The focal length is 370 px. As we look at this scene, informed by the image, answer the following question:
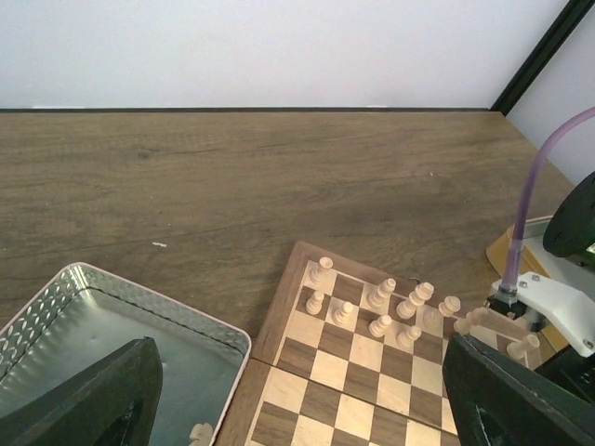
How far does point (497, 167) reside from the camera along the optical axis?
2.136ft

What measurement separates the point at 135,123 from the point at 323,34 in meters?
0.316

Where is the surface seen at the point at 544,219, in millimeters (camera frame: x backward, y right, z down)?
(-499, 336, -9)

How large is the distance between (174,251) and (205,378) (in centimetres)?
14.1

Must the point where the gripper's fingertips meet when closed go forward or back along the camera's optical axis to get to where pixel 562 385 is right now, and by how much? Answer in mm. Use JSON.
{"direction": "forward", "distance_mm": 129}

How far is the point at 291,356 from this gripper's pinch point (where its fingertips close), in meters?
0.243

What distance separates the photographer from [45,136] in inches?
17.86

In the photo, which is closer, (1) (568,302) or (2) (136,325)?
(1) (568,302)

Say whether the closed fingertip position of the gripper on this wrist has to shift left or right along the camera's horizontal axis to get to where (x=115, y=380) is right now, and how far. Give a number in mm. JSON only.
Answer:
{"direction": "left", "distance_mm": 38}

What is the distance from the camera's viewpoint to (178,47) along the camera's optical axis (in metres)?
0.508

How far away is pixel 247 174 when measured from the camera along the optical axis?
1.619 ft

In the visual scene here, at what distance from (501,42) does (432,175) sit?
0.347 m

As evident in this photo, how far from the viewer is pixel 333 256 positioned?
15.98 inches

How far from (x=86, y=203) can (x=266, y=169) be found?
22.4cm

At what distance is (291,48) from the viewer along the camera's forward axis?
56.7 centimetres

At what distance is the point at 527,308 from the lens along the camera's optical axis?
0.270 meters

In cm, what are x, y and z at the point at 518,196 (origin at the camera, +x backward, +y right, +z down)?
(-60.7, 36.5, -5.0)

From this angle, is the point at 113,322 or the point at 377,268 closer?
the point at 113,322

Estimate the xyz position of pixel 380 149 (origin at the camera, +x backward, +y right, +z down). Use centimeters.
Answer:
(-60.2, 13.1, -12.7)

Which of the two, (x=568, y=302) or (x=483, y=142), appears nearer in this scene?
(x=568, y=302)

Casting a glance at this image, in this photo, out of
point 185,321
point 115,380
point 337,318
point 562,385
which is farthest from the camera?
point 337,318

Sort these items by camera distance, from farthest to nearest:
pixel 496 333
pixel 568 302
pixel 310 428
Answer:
pixel 496 333
pixel 310 428
pixel 568 302

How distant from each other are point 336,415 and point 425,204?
34.1 centimetres

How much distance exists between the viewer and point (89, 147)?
1.508 feet

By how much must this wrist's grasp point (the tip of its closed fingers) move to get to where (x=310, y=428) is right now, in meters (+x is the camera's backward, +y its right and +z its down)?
(-0.195, 0.006, 0.128)

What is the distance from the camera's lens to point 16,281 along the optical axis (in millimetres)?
334

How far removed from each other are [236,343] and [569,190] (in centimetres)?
65.9
